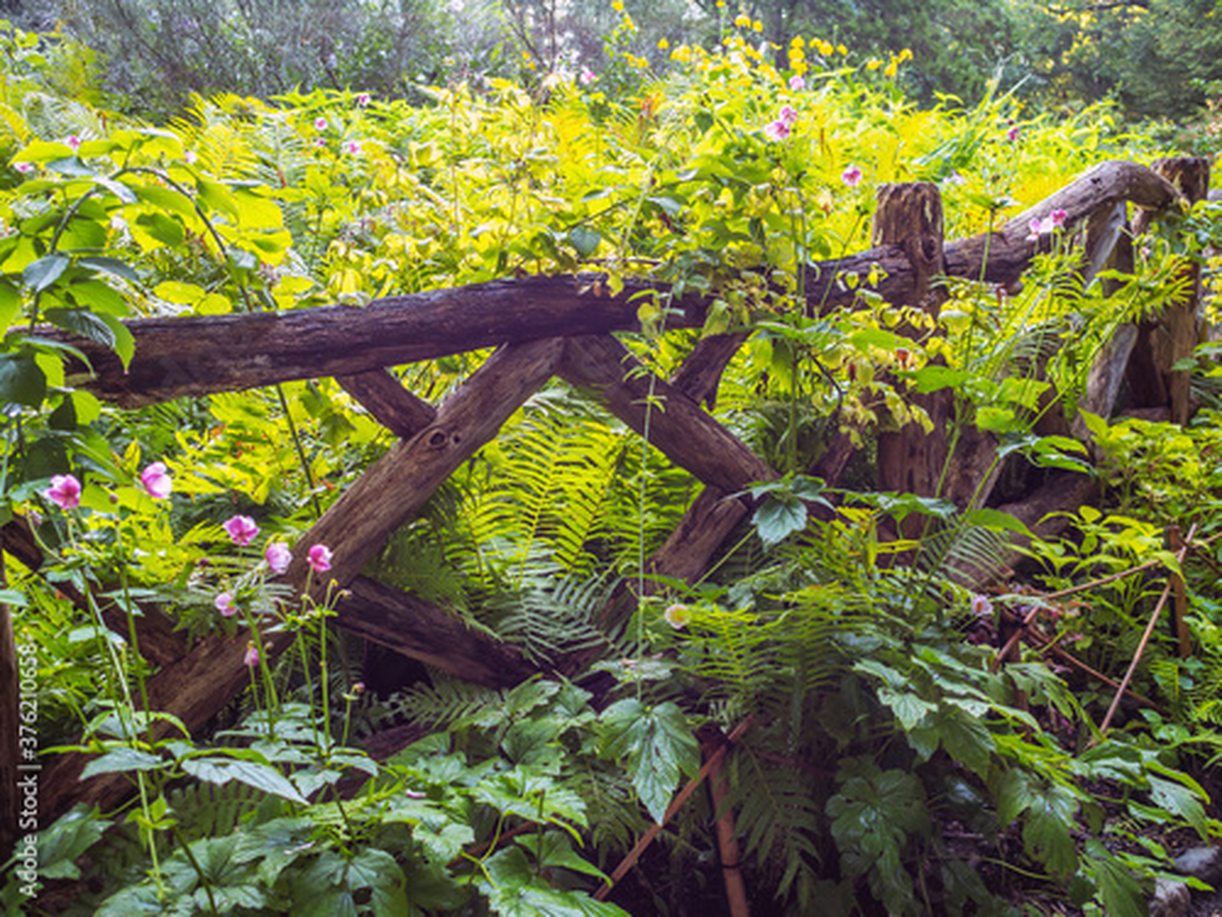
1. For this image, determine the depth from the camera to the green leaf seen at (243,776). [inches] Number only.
47.2
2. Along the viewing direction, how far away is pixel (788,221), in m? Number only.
1.825
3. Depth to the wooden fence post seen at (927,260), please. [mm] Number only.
2212
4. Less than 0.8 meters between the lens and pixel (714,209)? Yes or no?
no
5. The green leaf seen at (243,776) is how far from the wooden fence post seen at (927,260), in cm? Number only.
169.0
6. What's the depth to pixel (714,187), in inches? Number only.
72.6
